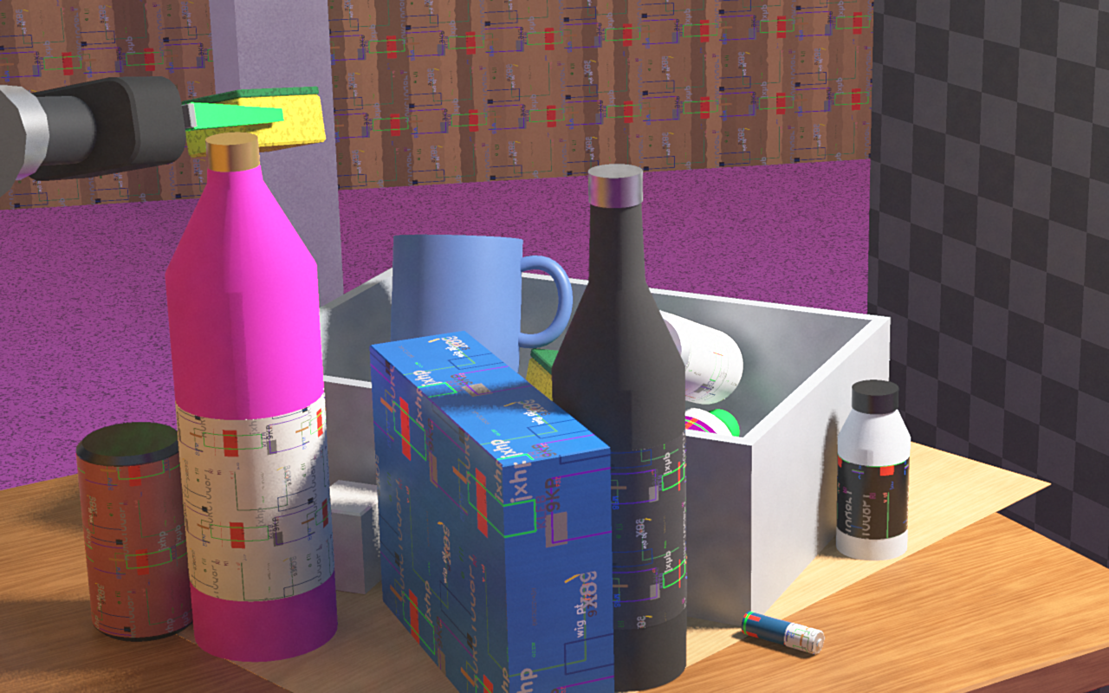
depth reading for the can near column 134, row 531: 1.40 m.
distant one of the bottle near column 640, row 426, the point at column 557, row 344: The point at column 557, row 344.
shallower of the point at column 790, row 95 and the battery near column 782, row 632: The battery near column 782, row 632.
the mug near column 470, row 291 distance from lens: 1.60 m.
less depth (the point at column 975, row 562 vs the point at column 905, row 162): The point at column 975, row 562.
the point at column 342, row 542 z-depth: 1.47 m.
